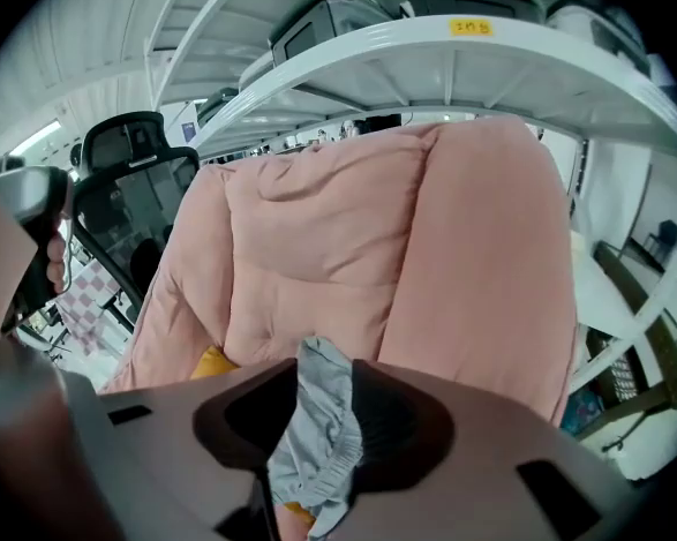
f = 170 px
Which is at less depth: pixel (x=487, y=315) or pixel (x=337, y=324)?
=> Pixel (x=487, y=315)
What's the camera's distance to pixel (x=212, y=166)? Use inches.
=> 13.0 inches
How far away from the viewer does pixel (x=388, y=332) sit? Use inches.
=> 8.2 inches
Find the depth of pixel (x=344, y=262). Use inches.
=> 9.1 inches
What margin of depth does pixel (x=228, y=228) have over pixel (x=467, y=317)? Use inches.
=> 7.8 inches
